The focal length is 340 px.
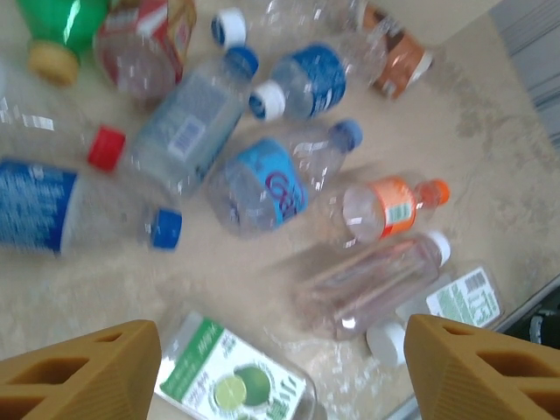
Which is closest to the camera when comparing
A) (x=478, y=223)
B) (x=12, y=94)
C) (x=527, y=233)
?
(x=12, y=94)

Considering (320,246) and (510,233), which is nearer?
(320,246)

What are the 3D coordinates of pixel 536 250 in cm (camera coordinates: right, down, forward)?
(36.6, 6.0, 47.4)

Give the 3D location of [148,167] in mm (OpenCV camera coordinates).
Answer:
(-89, -28, 237)

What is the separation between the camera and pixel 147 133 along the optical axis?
0.790ft

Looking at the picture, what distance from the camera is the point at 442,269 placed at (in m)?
0.393

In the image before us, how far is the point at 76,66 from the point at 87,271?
150 millimetres

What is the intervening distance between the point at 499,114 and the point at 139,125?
0.520 meters

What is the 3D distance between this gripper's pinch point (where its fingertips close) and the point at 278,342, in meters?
0.216

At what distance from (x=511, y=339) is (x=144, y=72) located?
0.275m

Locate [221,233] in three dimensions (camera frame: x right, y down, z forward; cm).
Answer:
(-4.7, 2.2, 29.6)

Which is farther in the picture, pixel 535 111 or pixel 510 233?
pixel 535 111

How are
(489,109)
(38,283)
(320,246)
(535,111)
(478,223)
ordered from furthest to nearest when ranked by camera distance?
(535,111) → (489,109) → (478,223) → (320,246) → (38,283)

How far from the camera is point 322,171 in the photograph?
312mm

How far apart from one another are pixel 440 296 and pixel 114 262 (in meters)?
0.299

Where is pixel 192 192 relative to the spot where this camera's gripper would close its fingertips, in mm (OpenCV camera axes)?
(-64, -45, 162)

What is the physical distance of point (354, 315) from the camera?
0.273 metres

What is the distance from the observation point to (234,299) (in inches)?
11.27

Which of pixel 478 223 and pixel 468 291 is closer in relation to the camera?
pixel 468 291

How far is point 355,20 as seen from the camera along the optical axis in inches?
15.07

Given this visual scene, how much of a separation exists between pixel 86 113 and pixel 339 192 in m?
0.227

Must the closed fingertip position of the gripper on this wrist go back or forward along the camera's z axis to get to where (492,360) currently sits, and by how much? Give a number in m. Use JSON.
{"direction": "back", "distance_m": 0.024}

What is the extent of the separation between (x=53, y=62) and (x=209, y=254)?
0.588ft

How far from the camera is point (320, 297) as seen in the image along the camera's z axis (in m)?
0.281

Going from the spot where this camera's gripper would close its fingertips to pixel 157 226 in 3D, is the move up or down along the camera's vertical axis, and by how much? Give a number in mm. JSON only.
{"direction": "up", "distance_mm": 21}

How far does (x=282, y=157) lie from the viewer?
28.1 centimetres

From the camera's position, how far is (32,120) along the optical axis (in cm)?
21.7
